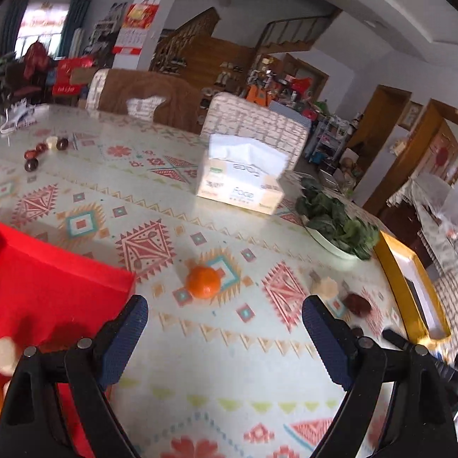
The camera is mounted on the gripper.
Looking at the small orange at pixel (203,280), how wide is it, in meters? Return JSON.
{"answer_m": 0.035}

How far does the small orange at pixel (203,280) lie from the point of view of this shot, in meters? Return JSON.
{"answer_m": 0.208}

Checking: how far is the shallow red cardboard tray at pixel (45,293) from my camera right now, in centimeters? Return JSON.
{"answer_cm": 15.1}

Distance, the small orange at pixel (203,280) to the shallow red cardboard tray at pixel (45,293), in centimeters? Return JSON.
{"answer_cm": 16.4}

